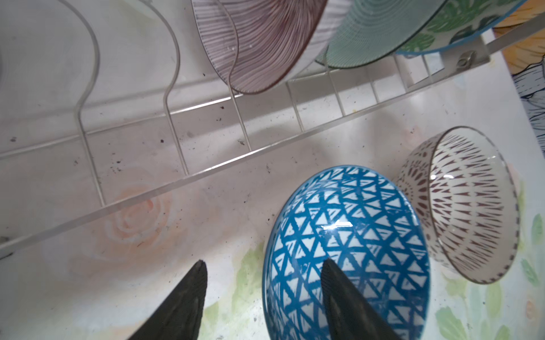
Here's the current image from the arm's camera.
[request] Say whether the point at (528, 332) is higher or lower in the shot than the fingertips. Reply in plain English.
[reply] In the shot, the point at (528, 332) appears lower than the fingertips.
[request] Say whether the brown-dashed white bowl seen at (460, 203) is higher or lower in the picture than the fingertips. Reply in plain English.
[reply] The brown-dashed white bowl seen at (460, 203) is higher in the picture.
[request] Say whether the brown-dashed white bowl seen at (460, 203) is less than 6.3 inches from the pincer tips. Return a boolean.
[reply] False
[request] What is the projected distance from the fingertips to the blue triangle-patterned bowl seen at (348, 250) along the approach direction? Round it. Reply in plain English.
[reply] 2 inches more.
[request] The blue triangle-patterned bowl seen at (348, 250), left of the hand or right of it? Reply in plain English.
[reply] Going by the photo, right.
